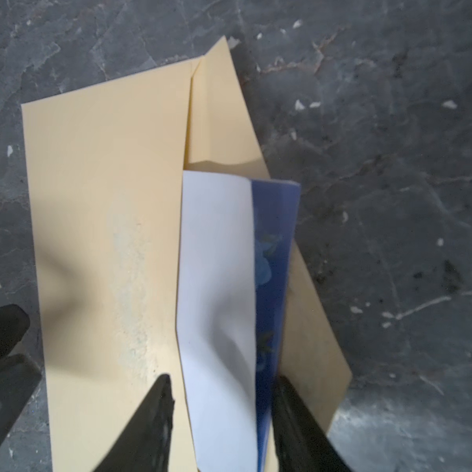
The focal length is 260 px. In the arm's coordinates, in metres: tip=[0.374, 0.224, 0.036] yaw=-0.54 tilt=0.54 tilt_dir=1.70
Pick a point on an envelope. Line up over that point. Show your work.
Envelope: at (114, 138)
Going straight down, the gripper lands at: (227, 372)
Gap right in the image ≈ -0.062 m
Gap up in the image ≈ 0.093 m
Image right, in the arm's axes = (cos(yaw), sin(yaw)) = (cos(-0.54), sin(-0.54)) = (0.858, -0.514)
Image up, in the arm's axes = (-sin(yaw), cos(yaw)) = (0.514, 0.858)
Move = gap right * image right + gap up * image up = -0.062 * (0.858, -0.514) + 0.093 * (0.514, 0.858) = (-0.005, 0.112) m
Target = tip + move = (0.374, 0.224) + (-0.005, 0.112) = (0.369, 0.336) m
Length of the move = sqrt((-0.005)^2 + 0.112^2) = 0.112 m
Lined up before moving (within 0.02 m)? 0.112 >= 0.02, so no
